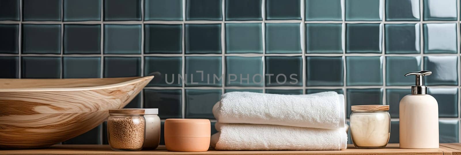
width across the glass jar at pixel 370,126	0.09 metres
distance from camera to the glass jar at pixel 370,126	1.39 metres
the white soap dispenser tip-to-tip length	0.18 metres
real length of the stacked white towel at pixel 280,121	0.29 metres
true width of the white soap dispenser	0.09 metres
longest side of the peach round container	0.10 metres
